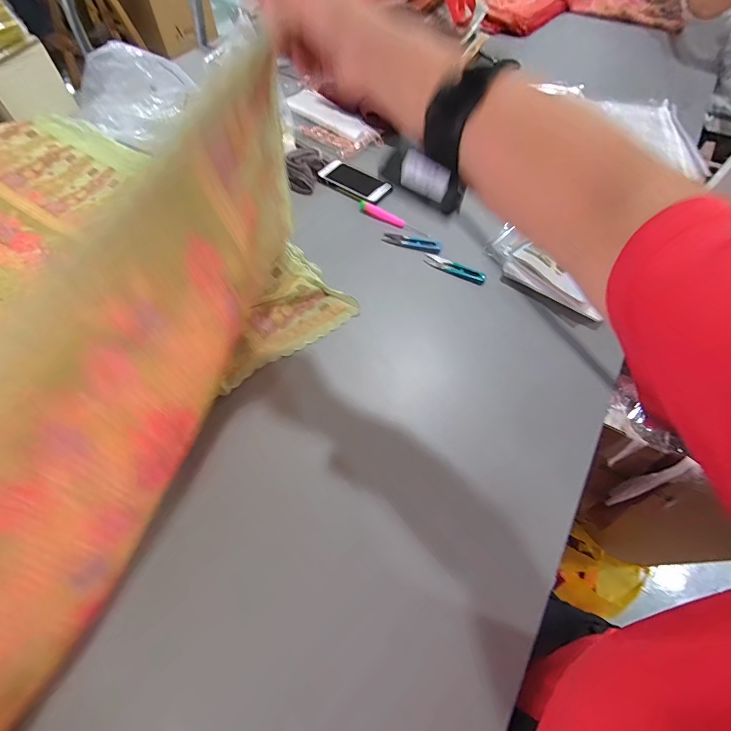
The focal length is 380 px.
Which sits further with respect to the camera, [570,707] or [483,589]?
[483,589]

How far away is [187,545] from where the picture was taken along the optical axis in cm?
44.8

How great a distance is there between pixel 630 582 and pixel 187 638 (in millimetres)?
883

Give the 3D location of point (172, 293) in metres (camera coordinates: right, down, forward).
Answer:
(-0.170, -0.064, 0.332)

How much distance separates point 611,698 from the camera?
22.4 centimetres

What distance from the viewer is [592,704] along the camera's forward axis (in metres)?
0.234

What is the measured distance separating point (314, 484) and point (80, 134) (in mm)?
736

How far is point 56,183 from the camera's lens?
628 mm

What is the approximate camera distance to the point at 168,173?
0.304 meters

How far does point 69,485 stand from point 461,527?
0.382 metres

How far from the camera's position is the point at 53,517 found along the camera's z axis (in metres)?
0.300

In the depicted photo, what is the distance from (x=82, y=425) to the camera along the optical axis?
0.302 metres

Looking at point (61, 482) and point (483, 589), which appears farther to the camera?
point (483, 589)

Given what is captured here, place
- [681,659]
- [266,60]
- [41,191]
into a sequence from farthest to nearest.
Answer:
[41,191] > [266,60] > [681,659]

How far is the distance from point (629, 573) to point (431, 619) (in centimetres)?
68.0

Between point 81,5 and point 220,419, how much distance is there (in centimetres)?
262.5

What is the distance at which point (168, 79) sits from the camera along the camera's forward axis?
733mm

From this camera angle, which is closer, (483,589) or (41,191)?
(483,589)

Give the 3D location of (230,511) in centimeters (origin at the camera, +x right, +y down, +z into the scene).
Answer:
(-17.4, 18.7, 48.5)

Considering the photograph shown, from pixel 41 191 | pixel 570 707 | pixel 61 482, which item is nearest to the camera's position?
pixel 570 707

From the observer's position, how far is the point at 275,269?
57.7 cm

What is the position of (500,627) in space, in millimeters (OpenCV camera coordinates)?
(138, 267, 386)

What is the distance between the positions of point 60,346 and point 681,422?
0.424 m
